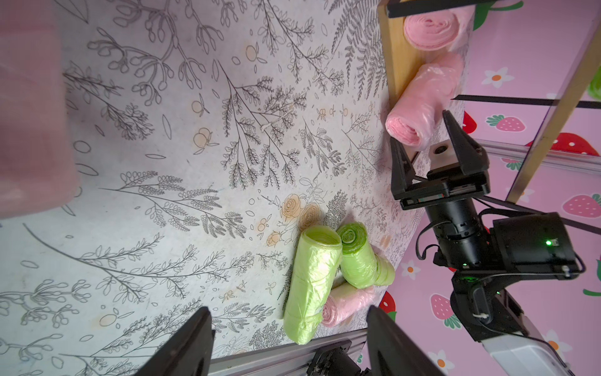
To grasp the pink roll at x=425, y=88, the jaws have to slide right.
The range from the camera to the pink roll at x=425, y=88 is 0.272 metres.
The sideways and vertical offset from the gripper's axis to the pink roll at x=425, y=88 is 0.172 metres right and 0.081 metres up.
